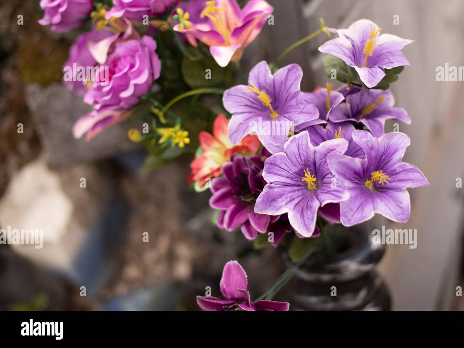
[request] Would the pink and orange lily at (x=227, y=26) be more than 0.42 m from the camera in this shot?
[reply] Yes
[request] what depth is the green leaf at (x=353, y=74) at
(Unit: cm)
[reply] 60.3 cm
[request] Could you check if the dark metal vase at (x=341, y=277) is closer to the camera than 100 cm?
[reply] Yes
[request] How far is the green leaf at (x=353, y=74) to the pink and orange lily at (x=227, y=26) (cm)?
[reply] 14.1 cm
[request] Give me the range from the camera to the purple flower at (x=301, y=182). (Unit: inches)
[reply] 23.1 in
